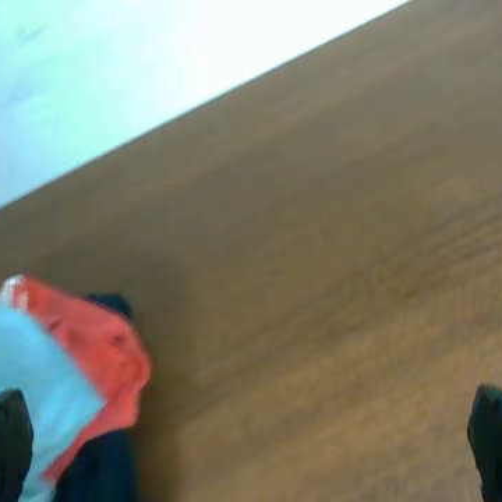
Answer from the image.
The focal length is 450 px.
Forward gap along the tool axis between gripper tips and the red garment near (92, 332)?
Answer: I'd say 205 mm.
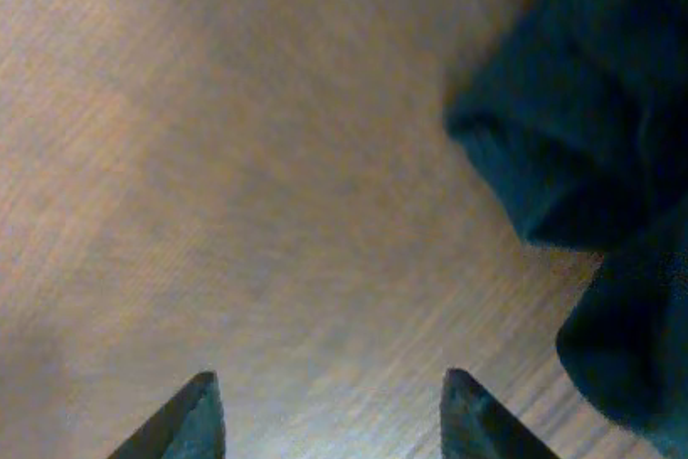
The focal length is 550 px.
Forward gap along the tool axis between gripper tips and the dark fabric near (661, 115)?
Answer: I'd say 55 mm.
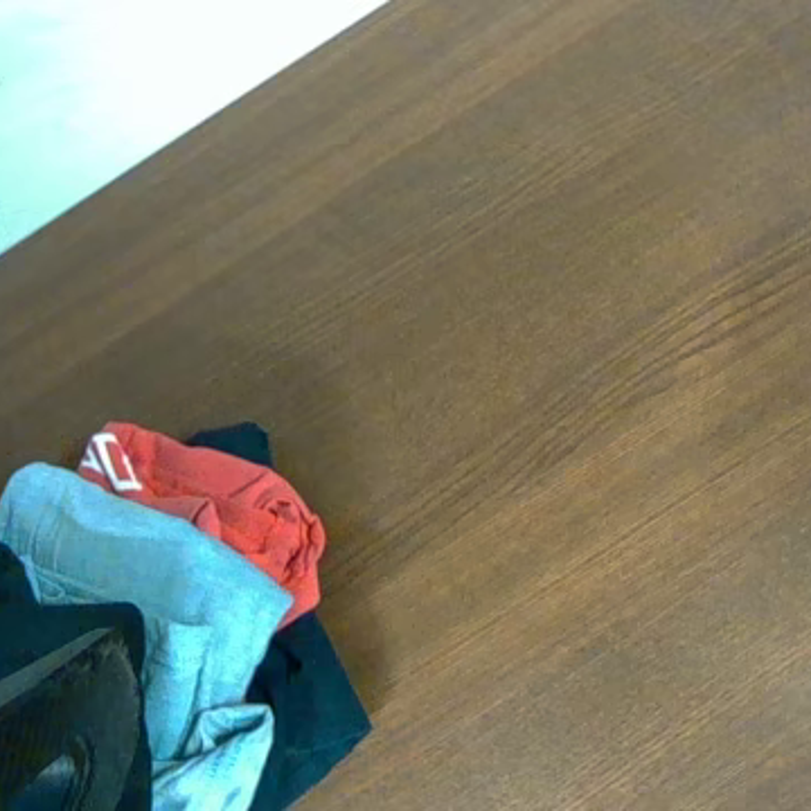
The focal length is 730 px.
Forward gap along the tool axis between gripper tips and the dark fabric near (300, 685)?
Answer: I'd say 215 mm.
